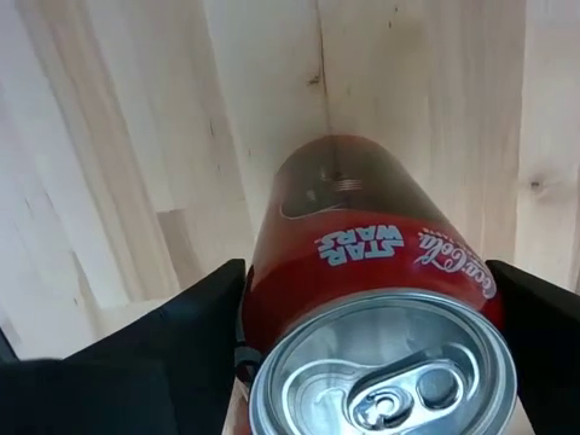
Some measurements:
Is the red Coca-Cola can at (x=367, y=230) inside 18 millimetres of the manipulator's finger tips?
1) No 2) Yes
1)
